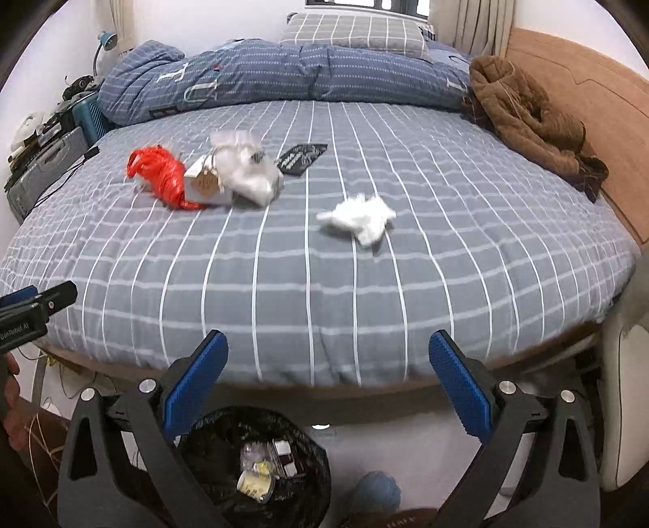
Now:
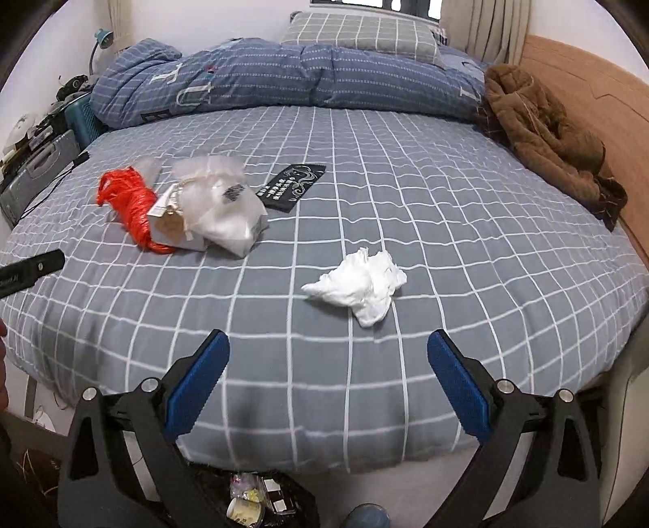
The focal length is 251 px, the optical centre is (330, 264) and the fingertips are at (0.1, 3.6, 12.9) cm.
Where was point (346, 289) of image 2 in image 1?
[349, 216]
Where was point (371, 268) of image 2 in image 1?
[368, 206]
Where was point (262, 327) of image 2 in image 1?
[284, 248]
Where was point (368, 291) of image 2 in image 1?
[366, 218]
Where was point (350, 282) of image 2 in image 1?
[352, 212]
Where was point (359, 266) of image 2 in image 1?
[358, 204]
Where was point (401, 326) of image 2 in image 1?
[394, 250]
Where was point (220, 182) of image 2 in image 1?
[246, 149]
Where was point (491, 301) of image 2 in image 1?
[469, 239]
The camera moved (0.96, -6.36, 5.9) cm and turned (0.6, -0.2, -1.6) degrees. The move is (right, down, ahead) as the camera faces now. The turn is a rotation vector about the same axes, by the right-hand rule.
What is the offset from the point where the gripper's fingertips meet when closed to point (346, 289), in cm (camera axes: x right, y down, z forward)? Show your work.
Match in image 1: (349, 216)
Lens distortion: small
Corrected for the turn = (349, 216) rotated by (-0.6, 0.2, 1.6) degrees = (351, 219)
Shift in y = 219 − 289 = -70 px
Pixels from centre = 219 − 264 = -45 px
Depth = (focal length × move down − pixels from centre × move ahead) ÷ shift = (251 × (-6.36) − (-45) × 5.9) ÷ (-70) = (-1596.36 − (-265.5)) ÷ (-70) = -1330.86 ÷ (-70) = 19.0 cm
Right of the camera = (x − centre x) × depth ÷ focal length = (346 − 330) × 19.0 ÷ 251 = 1.2 cm
Down from the camera = (y − centre y) × depth ÷ focal length = (289 − 264) × 19.0 ÷ 251 = 1.9 cm
Offset = (right, down, depth) − fingertips = (1.2, 1.9, 19.0) − (0.1, 3.6, 12.9) = (1.1, -1.7, 6.1) cm
If I closed now, would that point be between the fingertips? no
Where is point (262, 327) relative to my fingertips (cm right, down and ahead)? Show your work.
Match in image 1: (284, 248)
Lens distortion: small
Corrected for the turn = (284, 248) rotated by (-0.6, 0.2, 1.6) degrees = (285, 249)
Shift in y = 249 − 327 = -78 px
Pixels from centre = 249 − 264 = -15 px
Depth = (focal length × move down − pixels from centre × move ahead) ÷ shift = (251 × (-6.36) − (-15) × 5.9) ÷ (-78) = (-1596.36 − (-88.5)) ÷ (-78) = -1507.86 ÷ (-78) = 19.3 cm
Right of the camera ≈ -5.6 cm
Down from the camera ≈ 5.1 cm
Offset = (right, down, depth) − fingertips = (-5.6, 5.1, 19.3) − (0.1, 3.6, 12.9) = (-5.7, 1.5, 6.4) cm
If I closed now, would that point be between the fingertips? no
